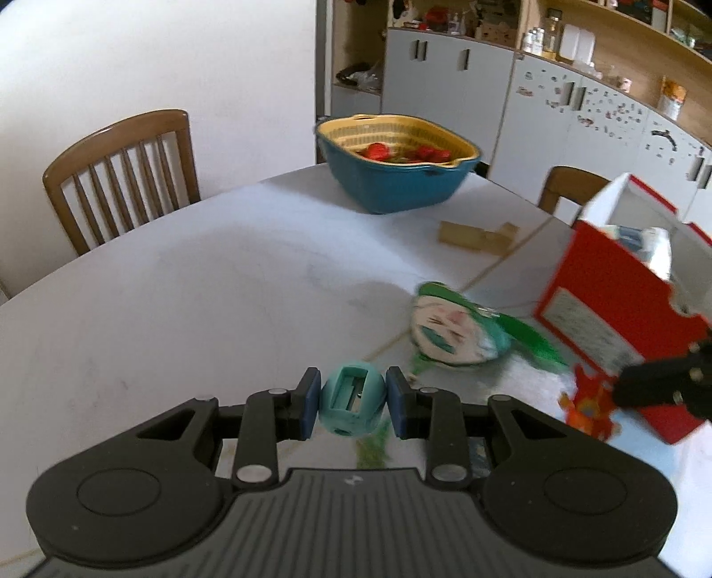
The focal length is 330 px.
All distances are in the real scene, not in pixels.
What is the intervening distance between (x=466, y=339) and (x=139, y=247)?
343mm

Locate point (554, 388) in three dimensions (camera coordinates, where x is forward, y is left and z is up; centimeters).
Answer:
(20.7, -14.8, -6.7)

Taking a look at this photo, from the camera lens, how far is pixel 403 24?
1.854m

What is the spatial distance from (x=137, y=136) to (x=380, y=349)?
898 millimetres

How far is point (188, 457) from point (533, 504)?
0.070 metres

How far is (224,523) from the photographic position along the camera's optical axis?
1.72 inches

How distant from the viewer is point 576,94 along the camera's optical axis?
1.232 meters

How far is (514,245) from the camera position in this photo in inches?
13.99

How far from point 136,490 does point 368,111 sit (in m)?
2.859

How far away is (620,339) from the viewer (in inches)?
8.12

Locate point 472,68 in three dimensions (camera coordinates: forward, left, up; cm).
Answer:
(160.9, -73.7, 141.5)

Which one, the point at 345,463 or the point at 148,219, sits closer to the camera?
the point at 345,463

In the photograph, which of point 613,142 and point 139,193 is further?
point 613,142

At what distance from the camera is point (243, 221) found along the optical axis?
35.5cm

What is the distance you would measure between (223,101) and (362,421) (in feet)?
3.642

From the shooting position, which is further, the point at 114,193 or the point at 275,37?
the point at 275,37

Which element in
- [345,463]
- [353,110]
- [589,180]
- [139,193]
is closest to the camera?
[345,463]

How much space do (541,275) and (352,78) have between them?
109.09 inches

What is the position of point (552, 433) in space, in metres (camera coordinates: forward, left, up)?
(0.070, -0.051, -0.035)

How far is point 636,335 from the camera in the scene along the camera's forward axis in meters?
0.193

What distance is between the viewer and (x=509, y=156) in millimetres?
1772

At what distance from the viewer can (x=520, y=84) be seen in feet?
4.754

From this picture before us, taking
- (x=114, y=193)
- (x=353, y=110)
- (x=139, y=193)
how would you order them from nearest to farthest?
(x=114, y=193) → (x=139, y=193) → (x=353, y=110)
